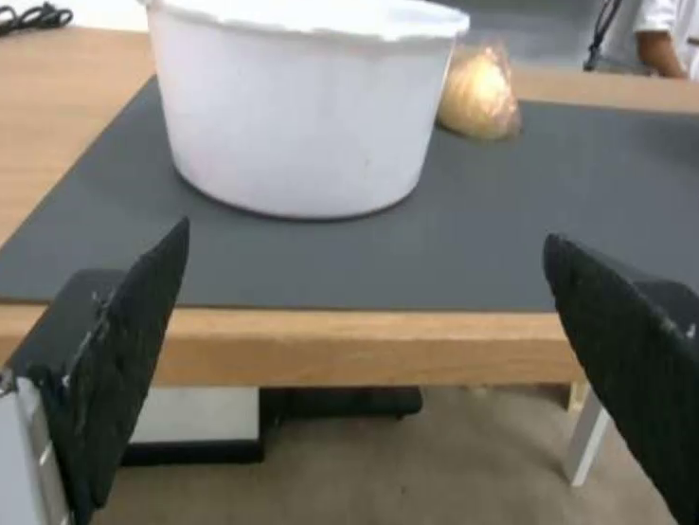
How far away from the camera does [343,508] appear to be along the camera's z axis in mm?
1085

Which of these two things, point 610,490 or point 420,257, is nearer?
point 420,257

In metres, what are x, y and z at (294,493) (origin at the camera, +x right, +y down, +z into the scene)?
(-0.133, 0.411, 1.096)

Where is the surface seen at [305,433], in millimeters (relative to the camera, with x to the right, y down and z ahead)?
(-119, 341, 1229)

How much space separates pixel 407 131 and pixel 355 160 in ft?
0.132

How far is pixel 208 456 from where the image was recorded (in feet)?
3.666

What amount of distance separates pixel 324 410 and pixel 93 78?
909mm

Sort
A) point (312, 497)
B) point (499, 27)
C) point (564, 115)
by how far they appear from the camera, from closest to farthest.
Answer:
1. point (564, 115)
2. point (312, 497)
3. point (499, 27)

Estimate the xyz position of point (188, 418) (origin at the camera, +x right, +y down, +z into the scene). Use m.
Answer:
(-0.385, 0.278, 1.085)

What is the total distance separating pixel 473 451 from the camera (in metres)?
1.257

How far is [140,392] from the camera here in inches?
4.06

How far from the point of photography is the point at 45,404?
7.5 cm

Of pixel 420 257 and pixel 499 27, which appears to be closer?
pixel 420 257

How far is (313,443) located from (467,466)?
0.405 m

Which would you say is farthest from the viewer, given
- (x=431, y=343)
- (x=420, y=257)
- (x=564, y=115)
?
(x=564, y=115)

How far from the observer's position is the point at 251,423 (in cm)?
111.5

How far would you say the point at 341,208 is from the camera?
307mm

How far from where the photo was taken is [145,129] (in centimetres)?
39.4

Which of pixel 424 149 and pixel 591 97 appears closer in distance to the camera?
pixel 424 149

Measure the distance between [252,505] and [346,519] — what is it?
8.53 inches

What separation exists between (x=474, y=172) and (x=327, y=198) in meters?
0.167

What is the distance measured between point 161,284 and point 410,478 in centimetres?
114.5

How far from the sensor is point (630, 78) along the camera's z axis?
90.8 cm
